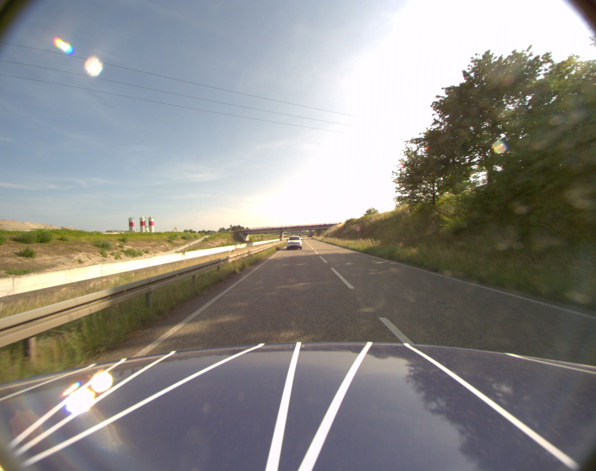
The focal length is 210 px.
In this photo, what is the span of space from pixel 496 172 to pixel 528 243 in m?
3.89

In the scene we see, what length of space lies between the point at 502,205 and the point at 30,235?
64.8m

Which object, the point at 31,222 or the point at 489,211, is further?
the point at 31,222

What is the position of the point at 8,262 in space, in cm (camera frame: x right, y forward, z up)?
(-4266, 3077, -364)

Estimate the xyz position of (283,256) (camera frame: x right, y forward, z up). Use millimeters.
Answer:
(-1328, 17505, -1548)

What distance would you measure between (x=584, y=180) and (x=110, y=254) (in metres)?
67.3

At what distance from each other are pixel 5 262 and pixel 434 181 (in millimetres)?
56645

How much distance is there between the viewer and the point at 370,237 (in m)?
28.5

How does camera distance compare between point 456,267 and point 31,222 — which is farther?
point 31,222

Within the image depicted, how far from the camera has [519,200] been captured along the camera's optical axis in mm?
9716

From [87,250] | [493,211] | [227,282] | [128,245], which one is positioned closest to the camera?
[227,282]

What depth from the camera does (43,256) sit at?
3588 centimetres

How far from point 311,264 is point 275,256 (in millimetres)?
6590

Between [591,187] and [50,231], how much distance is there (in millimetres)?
73651

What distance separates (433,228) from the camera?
16.5 m

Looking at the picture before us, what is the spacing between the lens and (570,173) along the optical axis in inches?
300

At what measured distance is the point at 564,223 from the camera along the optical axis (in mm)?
8163

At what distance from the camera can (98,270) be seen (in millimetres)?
32179

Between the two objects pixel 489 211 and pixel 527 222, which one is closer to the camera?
pixel 527 222

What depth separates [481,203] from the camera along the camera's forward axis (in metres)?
11.6

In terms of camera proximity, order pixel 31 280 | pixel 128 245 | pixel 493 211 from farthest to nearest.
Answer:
pixel 128 245 → pixel 31 280 → pixel 493 211

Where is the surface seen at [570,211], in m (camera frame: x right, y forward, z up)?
(10.10, 7.80, 1.00)

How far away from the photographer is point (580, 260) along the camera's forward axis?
21.9 ft
